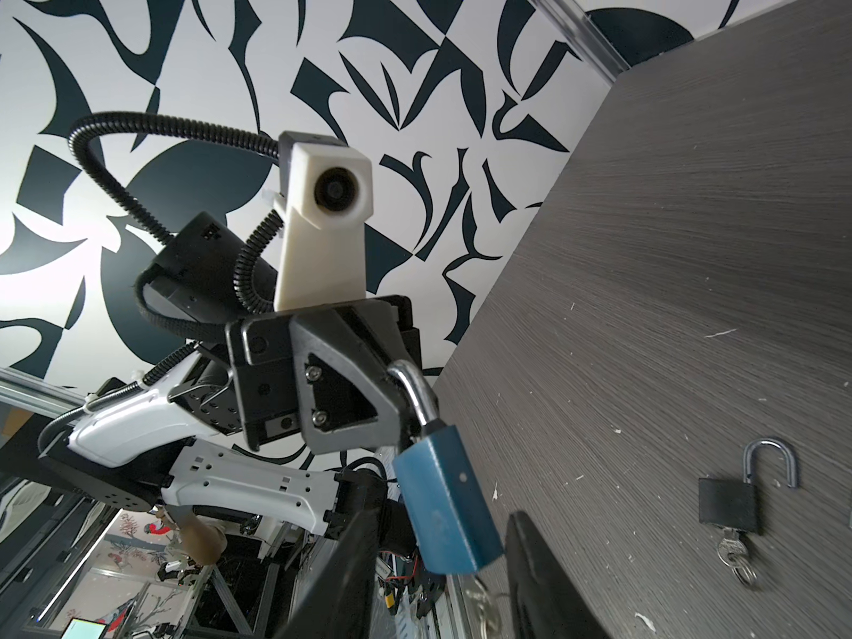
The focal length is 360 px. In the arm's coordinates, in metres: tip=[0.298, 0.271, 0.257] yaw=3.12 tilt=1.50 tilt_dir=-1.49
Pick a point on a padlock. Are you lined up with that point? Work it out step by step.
Padlock: at (729, 509)
Spot straight below the gripper: (438, 527)
Offset right in the picture ≈ 0.007 m
Offset up in the picture ≈ 0.078 m
Picture right, in the arm's axes = (cos(yaw), sin(yaw)) = (cos(3.12), sin(3.12)) = (-1.000, 0.022)
Picture up, in the arm's axes = (-sin(yaw), cos(yaw)) = (-0.022, -1.000)
Move = offset right × picture right + offset up × picture up = 0.007 × (-1.000, 0.022) + 0.078 × (-0.022, -1.000) = (-0.009, -0.078) m
Target = tip + move = (0.298, 0.271) + (-0.009, -0.078) = (0.289, 0.193) m
Length of the move = √((-0.009)² + (-0.078)²) = 0.079 m
Lined up (within 0.02 m)? 0.079 ≥ 0.02, so no
